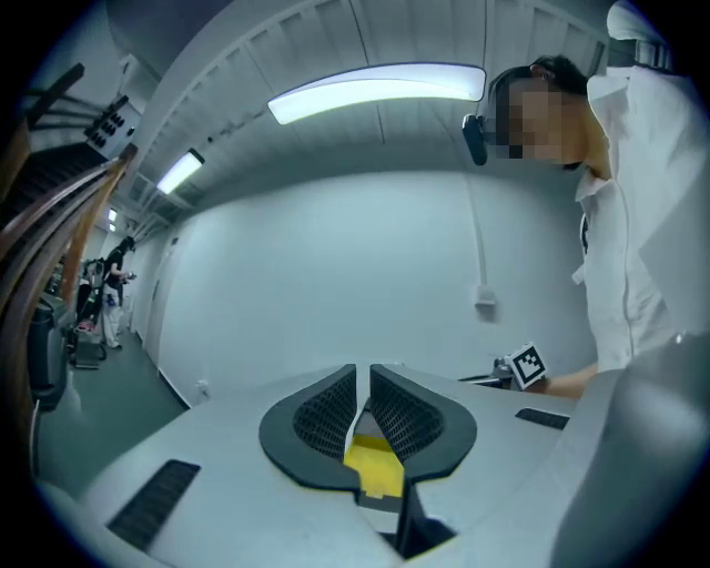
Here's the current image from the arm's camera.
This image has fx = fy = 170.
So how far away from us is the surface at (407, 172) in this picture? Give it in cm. 97.4
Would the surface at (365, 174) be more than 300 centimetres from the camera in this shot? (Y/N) N
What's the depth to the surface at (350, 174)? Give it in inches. 42.8
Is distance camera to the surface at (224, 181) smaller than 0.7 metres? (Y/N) N
